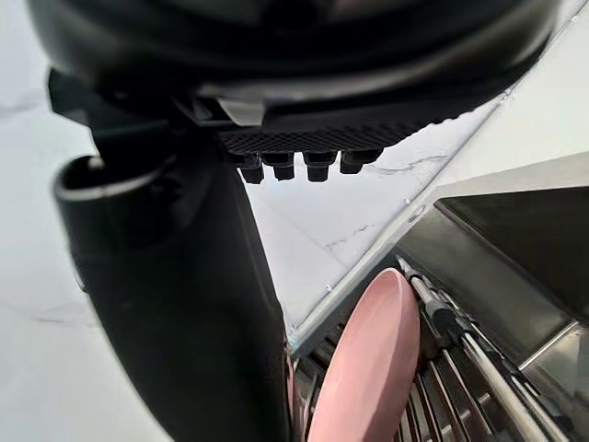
The point at x=12, y=290 and the plate @ x=363, y=367: which is further from the camera?
That would be the point at x=12, y=290.
What's the z-distance of the point at x=104, y=363 from the camera?
Maybe 615 millimeters.
So how far is the point at x=347, y=342 from the plate @ x=363, y=367?
They're about 47 millimeters apart.
